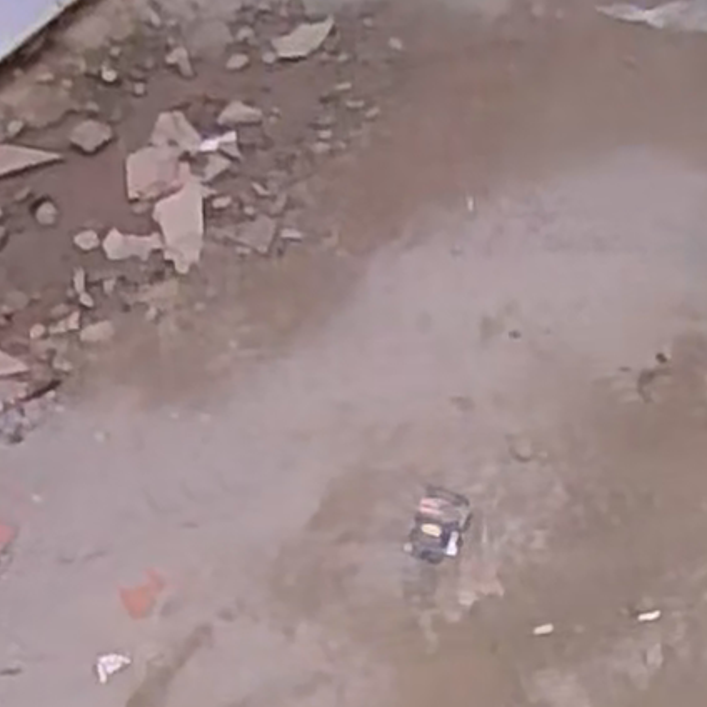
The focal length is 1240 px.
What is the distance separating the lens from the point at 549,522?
1800 mm

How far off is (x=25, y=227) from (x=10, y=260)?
0.10 m

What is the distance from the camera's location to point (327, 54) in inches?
99.31

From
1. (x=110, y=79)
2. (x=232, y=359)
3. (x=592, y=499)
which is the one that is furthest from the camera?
(x=110, y=79)

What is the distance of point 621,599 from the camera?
5.634ft

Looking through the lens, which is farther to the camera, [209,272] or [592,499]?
[209,272]

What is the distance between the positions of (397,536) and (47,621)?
50.3cm

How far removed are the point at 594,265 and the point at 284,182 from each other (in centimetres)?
58.7

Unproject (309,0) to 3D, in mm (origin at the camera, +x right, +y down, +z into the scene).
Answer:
(-85, -712, 2668)

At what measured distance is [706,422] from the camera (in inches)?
75.10

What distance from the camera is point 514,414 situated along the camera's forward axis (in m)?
1.89

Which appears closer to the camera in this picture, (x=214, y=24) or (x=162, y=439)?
(x=162, y=439)

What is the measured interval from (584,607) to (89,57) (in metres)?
1.45

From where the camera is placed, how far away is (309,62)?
98.81 inches

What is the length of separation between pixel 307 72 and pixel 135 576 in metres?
1.19

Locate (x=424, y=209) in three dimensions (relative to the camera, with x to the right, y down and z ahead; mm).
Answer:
(125, -245, 2191)

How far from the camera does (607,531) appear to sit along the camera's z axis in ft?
5.88

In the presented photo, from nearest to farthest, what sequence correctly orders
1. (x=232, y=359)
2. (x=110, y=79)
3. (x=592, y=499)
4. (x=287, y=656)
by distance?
(x=287, y=656), (x=592, y=499), (x=232, y=359), (x=110, y=79)

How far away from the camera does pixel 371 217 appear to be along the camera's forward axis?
218.9 centimetres

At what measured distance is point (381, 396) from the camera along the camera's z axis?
1918mm

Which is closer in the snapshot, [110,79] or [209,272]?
[209,272]

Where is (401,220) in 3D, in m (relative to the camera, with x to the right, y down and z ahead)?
(0.083, -0.221, 2.153)

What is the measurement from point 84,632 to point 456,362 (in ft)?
2.29
